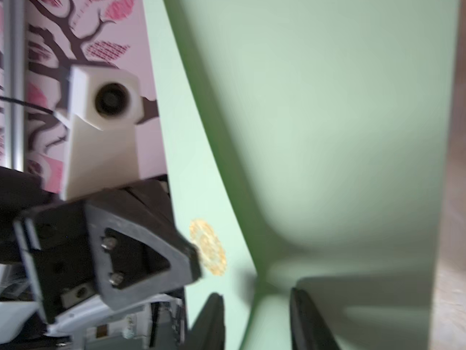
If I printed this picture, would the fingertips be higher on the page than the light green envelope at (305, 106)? no
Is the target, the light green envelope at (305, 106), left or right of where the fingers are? right
